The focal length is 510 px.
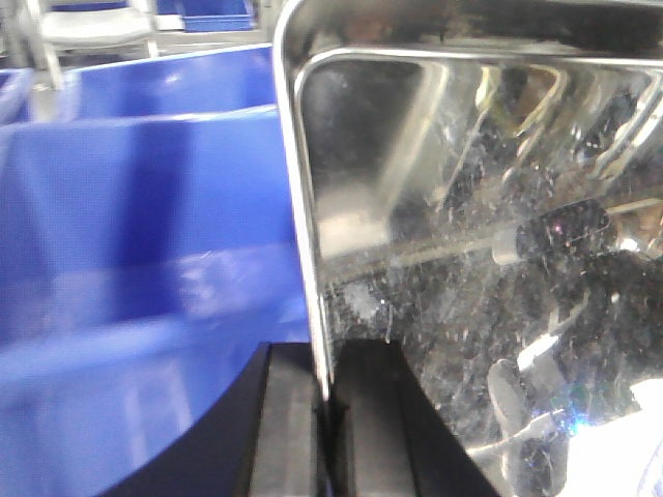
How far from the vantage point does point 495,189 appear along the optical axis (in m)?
0.18

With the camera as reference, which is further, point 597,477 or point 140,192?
point 140,192

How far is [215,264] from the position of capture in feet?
1.87

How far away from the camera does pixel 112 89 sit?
763 millimetres

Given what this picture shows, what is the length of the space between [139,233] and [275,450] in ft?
1.64

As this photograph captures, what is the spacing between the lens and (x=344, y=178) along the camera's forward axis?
16.5cm

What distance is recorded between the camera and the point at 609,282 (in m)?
0.19

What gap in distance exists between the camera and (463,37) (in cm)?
17.6

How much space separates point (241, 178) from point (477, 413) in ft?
1.52

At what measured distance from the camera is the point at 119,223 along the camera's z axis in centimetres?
54.6

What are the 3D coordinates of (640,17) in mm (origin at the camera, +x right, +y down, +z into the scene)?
(122, -79, 195)

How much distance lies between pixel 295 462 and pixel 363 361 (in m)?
0.03

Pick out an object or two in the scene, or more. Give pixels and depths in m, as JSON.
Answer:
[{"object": "silver tray", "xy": [465, 207], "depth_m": 0.178}, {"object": "blue bin", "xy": [155, 207], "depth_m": 0.563}]

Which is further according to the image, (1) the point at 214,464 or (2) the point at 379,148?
(2) the point at 379,148

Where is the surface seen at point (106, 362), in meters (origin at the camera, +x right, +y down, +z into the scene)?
(-0.102, 0.067, 0.249)

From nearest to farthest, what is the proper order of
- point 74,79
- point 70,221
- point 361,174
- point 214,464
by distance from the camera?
point 214,464 → point 361,174 → point 70,221 → point 74,79

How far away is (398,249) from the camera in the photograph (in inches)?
6.54

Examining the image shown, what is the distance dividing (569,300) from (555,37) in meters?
0.10
